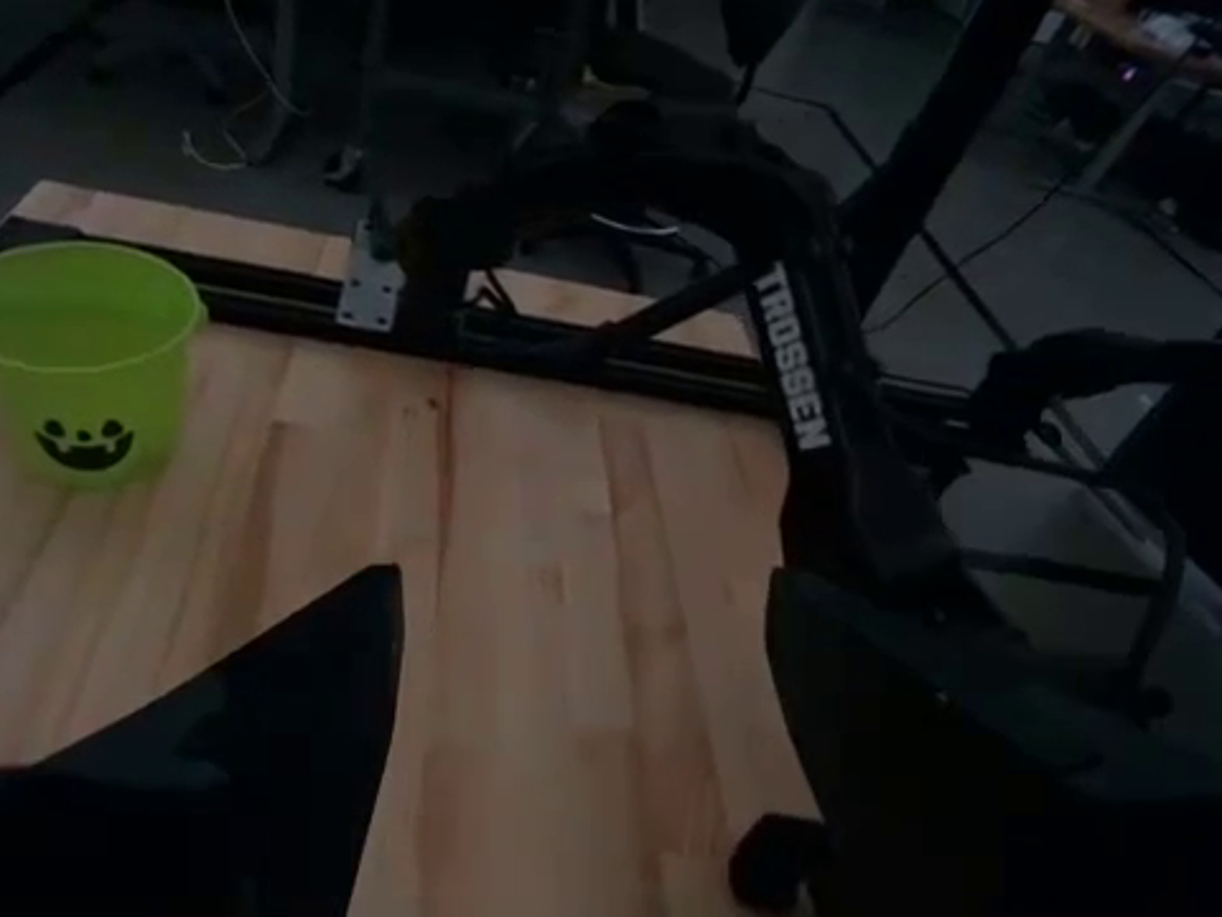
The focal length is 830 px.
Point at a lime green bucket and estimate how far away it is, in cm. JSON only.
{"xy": [70, 314], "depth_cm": 58.0}
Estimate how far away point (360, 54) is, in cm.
301.8
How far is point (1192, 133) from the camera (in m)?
4.287
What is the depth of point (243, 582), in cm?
54.9
